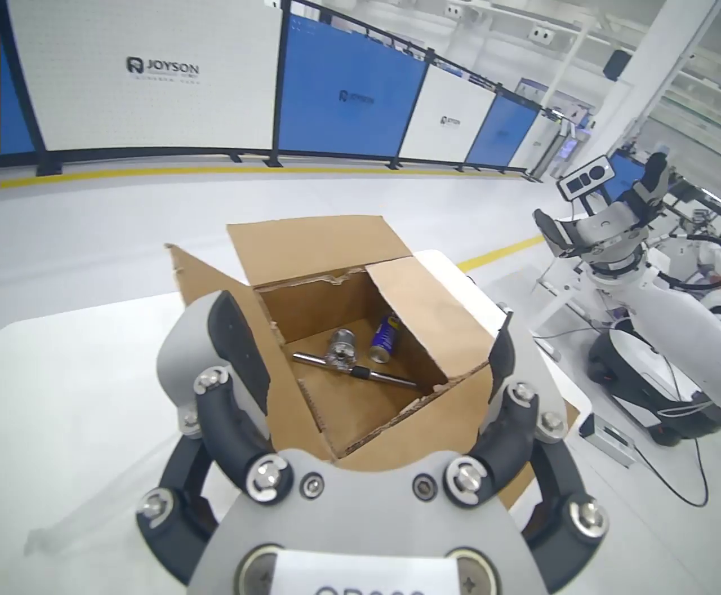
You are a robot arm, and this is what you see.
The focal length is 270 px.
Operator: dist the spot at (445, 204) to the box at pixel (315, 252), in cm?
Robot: about 282.2 cm
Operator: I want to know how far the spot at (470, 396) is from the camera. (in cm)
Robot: about 32.0 cm
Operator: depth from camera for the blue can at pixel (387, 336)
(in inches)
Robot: about 19.7 in
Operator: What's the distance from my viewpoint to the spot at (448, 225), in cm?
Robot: about 258.3 cm
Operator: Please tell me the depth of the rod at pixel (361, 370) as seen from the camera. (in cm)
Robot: about 47.0 cm
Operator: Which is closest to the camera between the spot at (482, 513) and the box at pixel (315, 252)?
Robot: the spot at (482, 513)
